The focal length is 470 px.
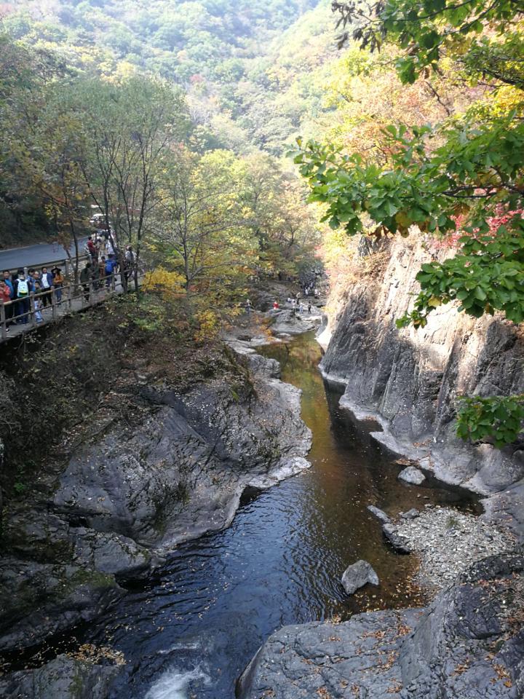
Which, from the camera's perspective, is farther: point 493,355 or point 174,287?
point 174,287

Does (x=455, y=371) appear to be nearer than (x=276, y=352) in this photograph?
Yes

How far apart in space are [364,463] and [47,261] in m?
19.0

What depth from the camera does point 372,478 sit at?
62.5 ft

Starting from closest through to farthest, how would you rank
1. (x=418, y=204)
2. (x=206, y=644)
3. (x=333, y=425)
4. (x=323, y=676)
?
1. (x=418, y=204)
2. (x=323, y=676)
3. (x=206, y=644)
4. (x=333, y=425)

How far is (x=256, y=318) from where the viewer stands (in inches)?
1790

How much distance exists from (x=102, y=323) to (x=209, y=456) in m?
7.58

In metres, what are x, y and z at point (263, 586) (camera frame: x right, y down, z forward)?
(0.03, 6.68, 13.30)

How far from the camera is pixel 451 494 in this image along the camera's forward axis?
17.5 metres

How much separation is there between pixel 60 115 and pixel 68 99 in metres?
1.02

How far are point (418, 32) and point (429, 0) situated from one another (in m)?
0.44

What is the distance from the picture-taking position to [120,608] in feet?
40.6

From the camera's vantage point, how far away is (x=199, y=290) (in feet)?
92.3

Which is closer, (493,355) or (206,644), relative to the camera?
(206,644)

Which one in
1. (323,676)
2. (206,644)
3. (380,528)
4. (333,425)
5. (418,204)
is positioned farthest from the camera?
(333,425)

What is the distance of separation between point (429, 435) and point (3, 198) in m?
27.6

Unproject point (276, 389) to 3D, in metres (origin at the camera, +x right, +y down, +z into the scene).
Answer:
(0.83, 2.32, 27.62)

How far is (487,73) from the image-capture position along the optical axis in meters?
7.11

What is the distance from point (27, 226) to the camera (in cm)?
3259

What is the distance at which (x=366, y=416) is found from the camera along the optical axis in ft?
82.4

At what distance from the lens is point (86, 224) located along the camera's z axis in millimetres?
23094

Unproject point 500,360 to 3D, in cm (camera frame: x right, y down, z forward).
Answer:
(885, 42, 1750)

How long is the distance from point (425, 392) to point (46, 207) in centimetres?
1917
